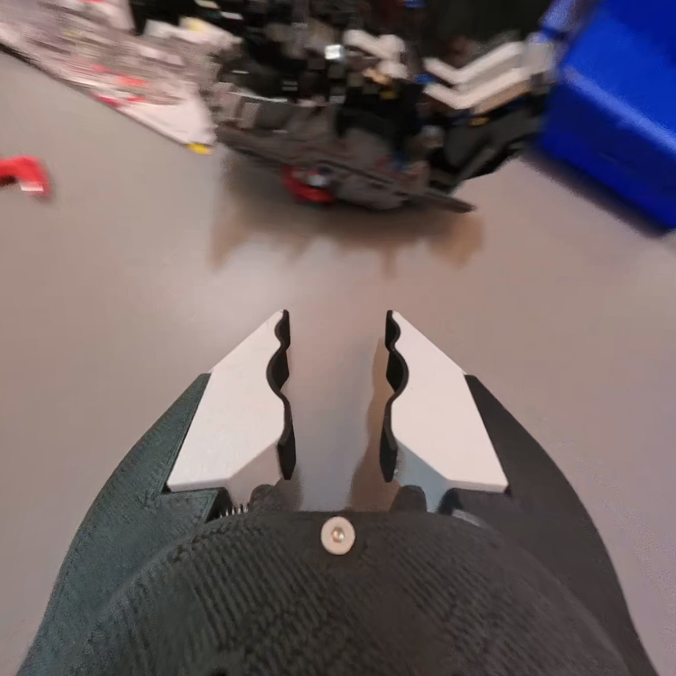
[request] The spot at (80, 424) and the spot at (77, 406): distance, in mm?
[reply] about 8 mm
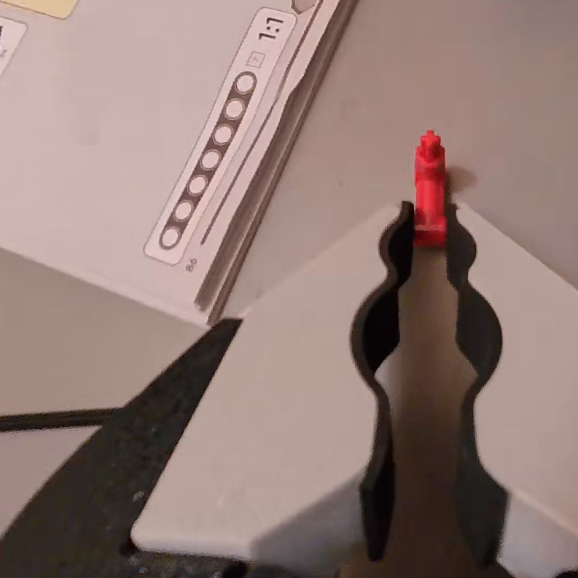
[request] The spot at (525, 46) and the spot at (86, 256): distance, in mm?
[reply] about 136 mm
